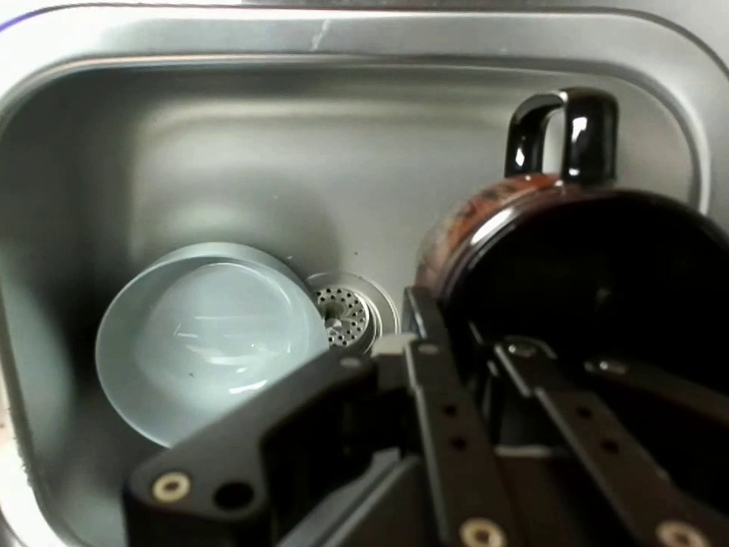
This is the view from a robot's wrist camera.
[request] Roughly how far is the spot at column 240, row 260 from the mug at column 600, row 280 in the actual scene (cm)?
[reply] 32.1 centimeters
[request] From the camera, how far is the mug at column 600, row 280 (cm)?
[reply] 19.2 centimeters
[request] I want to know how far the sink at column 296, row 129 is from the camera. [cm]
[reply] 42.5 centimeters
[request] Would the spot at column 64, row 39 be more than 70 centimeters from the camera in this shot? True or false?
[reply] False
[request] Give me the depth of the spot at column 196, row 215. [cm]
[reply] 44.2 centimeters
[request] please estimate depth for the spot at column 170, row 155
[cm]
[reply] 42.3 centimeters
